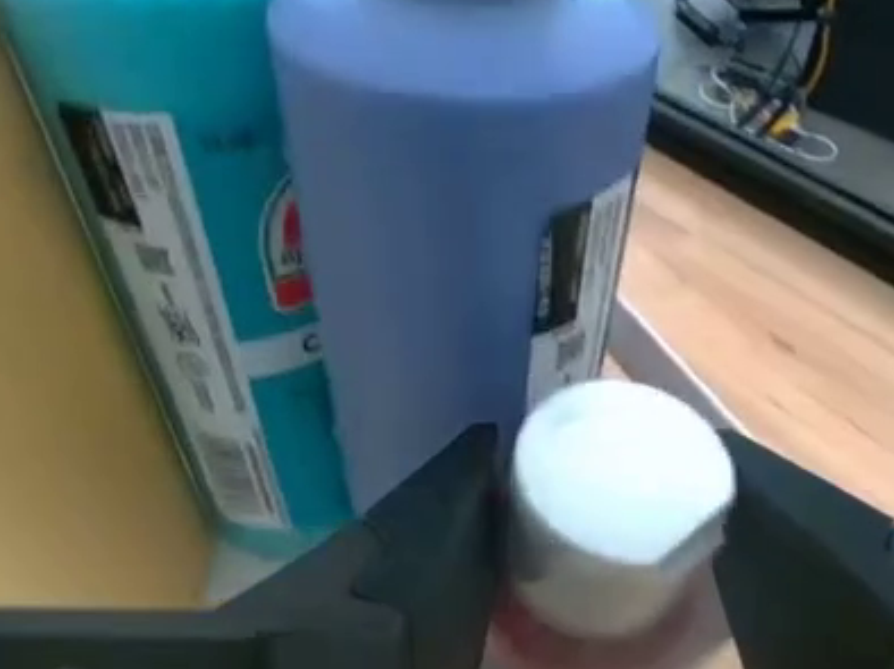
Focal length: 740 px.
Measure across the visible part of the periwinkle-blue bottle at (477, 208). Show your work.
Physical span ≈ 4.5 cm
Edge pixels: (304, 240), (634, 180)
Span in the image = √((634 - 304)² + (240 - 180)²) = 335 px
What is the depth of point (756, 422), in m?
0.234
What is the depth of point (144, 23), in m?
0.093
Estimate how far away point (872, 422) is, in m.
0.238
